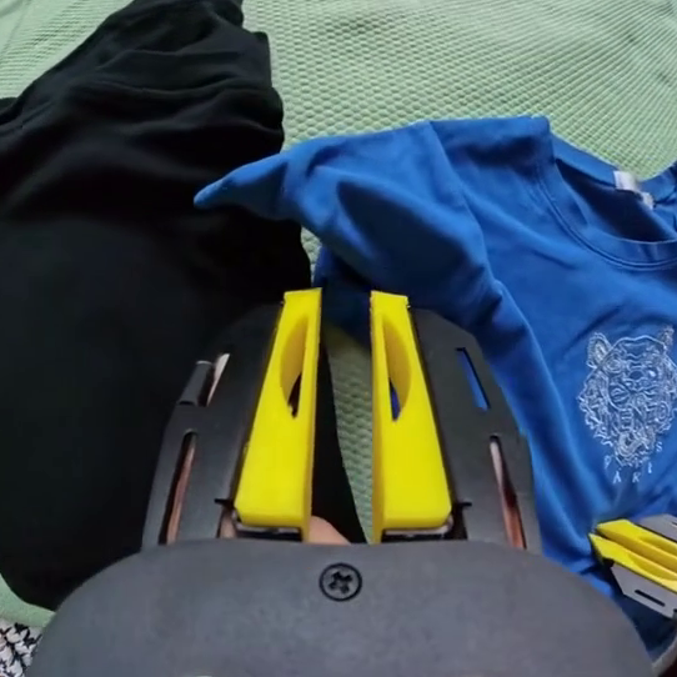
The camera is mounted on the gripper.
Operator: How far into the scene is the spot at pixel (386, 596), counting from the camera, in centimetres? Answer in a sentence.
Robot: From the lens, the spot at pixel (386, 596) is about 5 cm away.
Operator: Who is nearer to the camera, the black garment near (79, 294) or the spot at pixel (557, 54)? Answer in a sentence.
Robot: Of the black garment near (79, 294) and the spot at pixel (557, 54), the camera is closer to the black garment near (79, 294).
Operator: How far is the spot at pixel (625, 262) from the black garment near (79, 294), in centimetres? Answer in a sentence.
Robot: The segment joining the spot at pixel (625, 262) and the black garment near (79, 294) has a length of 35 cm.
